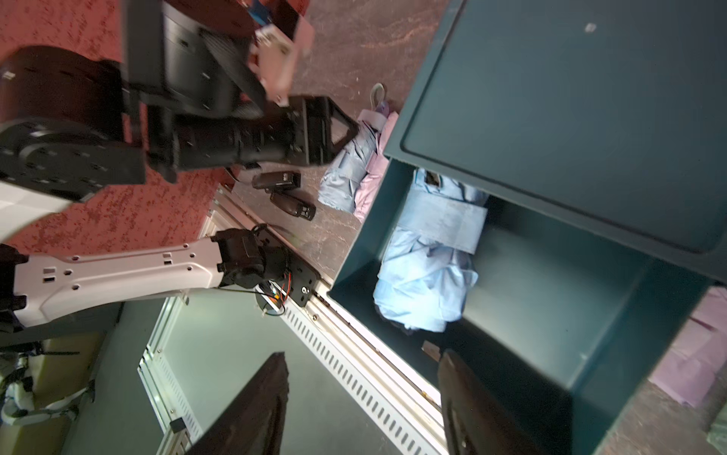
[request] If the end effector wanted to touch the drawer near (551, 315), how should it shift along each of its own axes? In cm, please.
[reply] Move 14.3 cm right, 5.5 cm down and 8.1 cm forward.
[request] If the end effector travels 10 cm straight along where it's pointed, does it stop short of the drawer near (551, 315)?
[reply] No.
